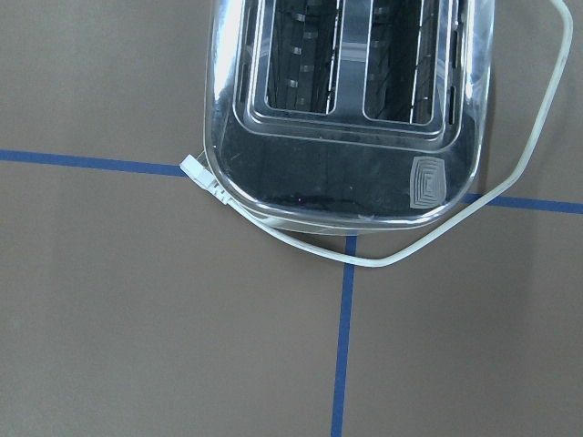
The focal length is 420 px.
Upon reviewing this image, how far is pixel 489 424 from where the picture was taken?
39.6cm

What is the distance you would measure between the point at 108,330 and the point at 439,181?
0.324 m

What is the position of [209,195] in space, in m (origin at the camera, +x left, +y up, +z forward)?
(0.079, 0.024, 0.403)

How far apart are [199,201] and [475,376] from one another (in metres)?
0.308

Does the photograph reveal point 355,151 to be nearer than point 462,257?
Yes

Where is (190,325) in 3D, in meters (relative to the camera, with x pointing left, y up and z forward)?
(0.094, -0.098, 0.395)

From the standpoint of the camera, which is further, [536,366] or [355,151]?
[536,366]

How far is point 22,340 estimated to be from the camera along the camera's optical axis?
390 mm

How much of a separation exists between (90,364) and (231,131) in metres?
0.291

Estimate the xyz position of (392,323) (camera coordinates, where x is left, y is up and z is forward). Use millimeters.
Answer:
(-95, -98, 399)

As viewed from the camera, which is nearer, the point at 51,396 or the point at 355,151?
the point at 355,151

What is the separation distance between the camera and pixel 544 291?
0.405 metres

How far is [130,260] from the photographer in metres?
0.397

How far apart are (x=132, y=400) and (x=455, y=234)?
1.117 ft

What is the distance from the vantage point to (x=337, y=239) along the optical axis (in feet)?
1.318

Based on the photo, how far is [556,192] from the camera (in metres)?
0.412

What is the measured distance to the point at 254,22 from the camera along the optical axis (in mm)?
231

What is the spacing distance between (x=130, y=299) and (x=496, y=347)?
34.8 centimetres

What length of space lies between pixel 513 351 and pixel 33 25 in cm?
56.0

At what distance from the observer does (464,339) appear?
1.312 ft

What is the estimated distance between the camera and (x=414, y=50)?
26.6 centimetres
